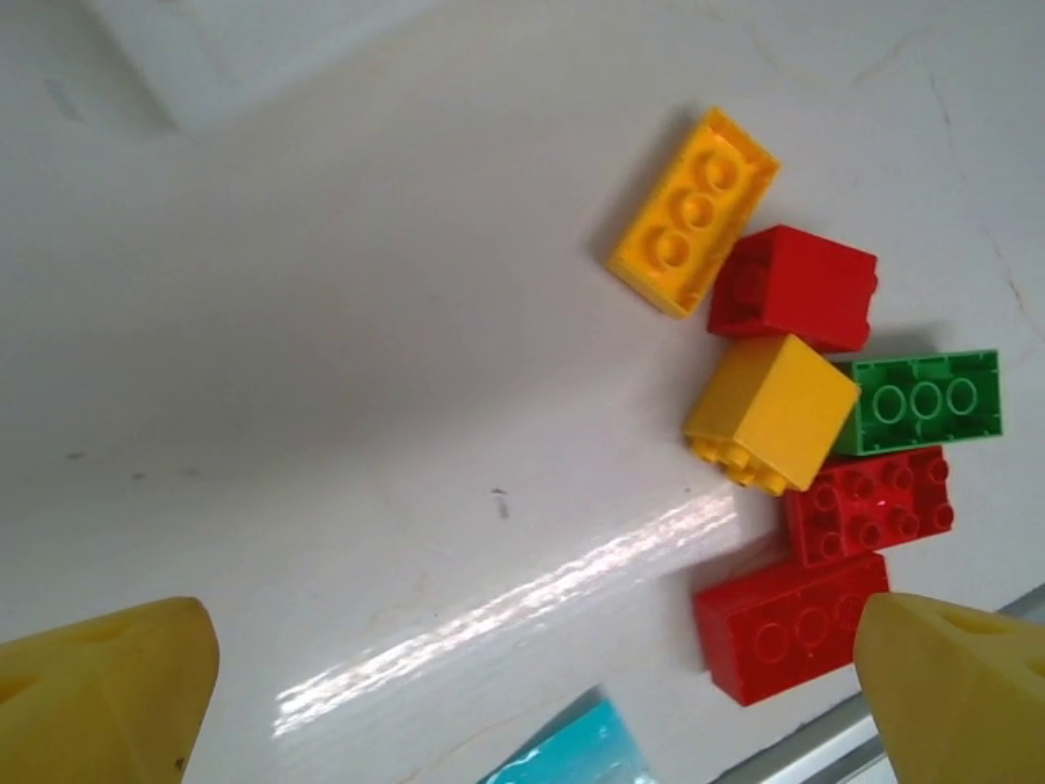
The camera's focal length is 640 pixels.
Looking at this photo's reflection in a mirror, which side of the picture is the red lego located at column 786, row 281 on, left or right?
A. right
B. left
B
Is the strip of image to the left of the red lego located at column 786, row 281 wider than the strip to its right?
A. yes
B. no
A
